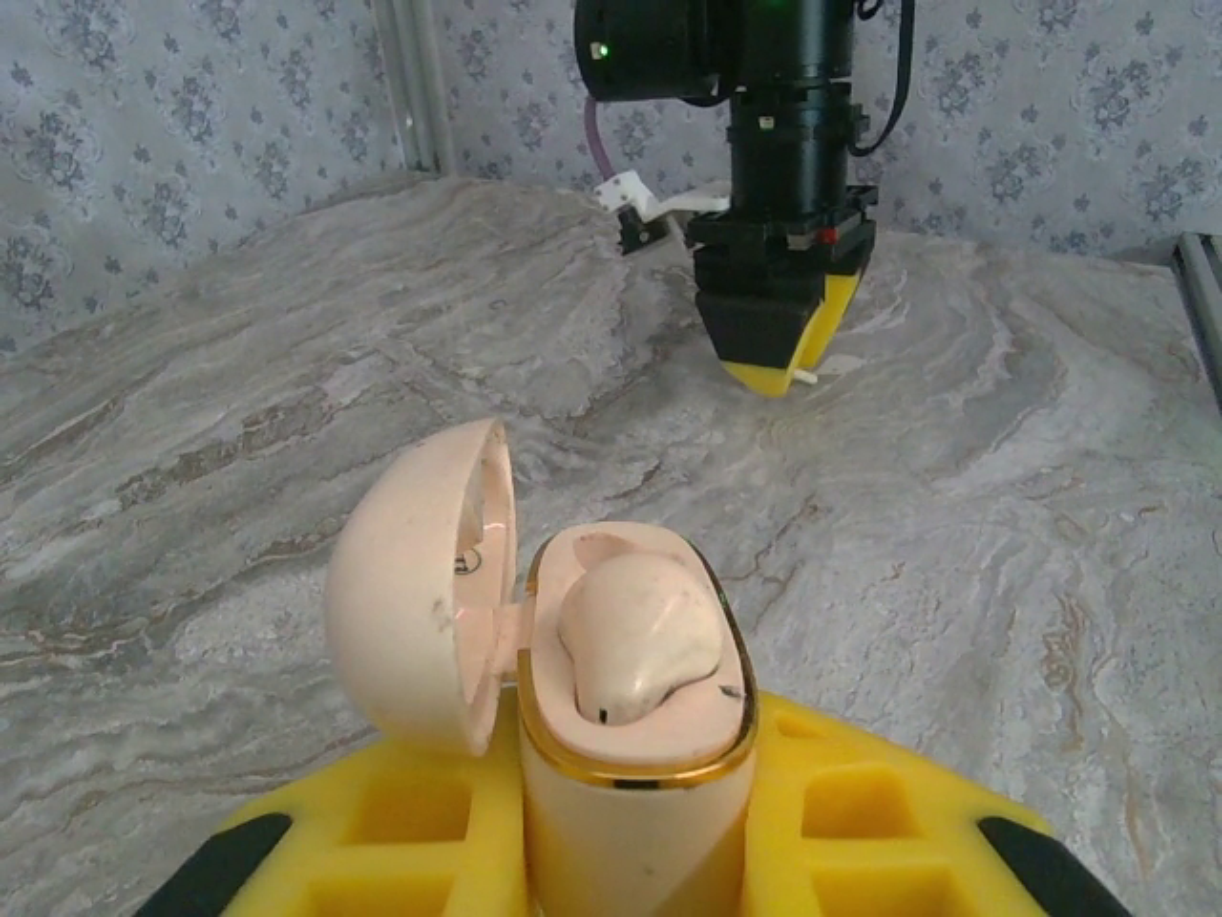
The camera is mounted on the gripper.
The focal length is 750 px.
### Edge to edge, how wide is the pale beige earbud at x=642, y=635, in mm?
About 15 mm.

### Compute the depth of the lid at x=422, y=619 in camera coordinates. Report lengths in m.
About 0.06 m.

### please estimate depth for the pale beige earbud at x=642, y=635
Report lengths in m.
About 0.07 m.

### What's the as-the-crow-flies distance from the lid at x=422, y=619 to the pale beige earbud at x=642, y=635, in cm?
About 2 cm.

